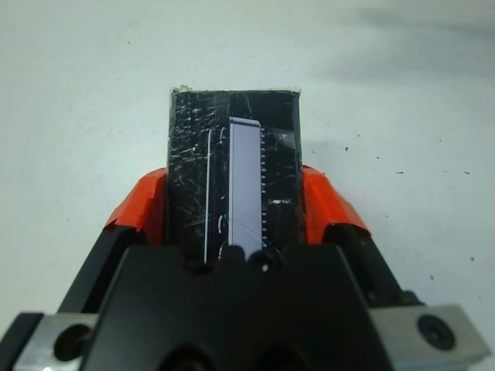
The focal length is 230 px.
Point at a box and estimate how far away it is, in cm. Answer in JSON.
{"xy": [234, 166], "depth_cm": 10.0}
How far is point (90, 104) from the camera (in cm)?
16.2
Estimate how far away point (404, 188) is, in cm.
11.6
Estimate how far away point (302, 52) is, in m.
0.169
